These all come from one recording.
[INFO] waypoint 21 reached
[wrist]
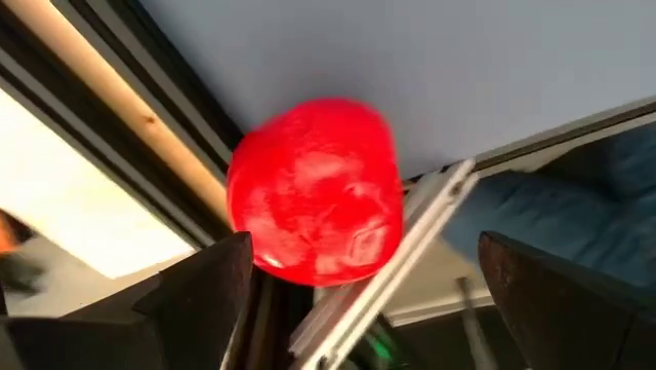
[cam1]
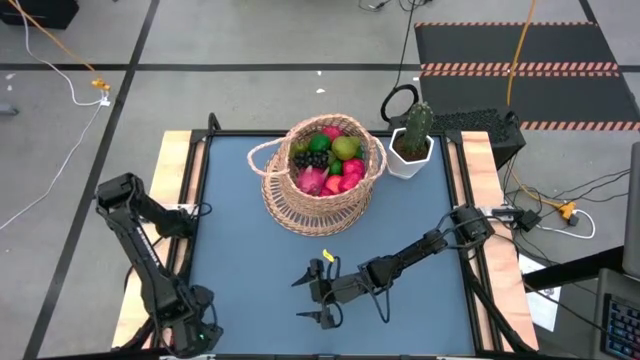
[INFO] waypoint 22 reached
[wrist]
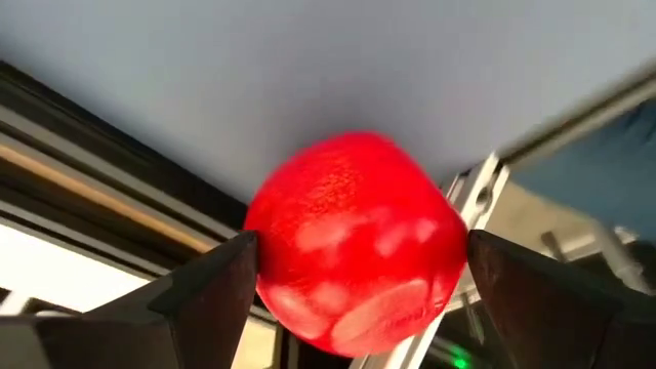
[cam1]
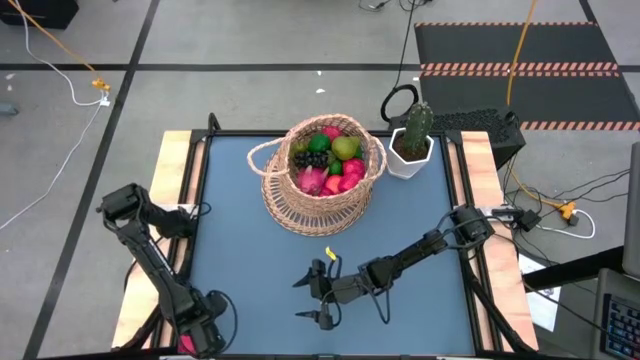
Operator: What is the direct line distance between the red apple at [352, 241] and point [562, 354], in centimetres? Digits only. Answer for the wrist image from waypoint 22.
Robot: 5.2
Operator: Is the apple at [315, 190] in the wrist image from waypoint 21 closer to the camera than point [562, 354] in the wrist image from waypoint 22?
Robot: no
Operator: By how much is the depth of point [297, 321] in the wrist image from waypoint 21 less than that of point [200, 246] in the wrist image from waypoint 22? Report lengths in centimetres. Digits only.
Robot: 4.6
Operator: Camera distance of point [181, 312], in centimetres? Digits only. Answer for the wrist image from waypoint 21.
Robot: 6.7
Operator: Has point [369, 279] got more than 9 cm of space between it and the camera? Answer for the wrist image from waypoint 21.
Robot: yes
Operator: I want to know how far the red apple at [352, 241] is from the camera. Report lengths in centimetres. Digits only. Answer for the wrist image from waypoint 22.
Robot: 9.4
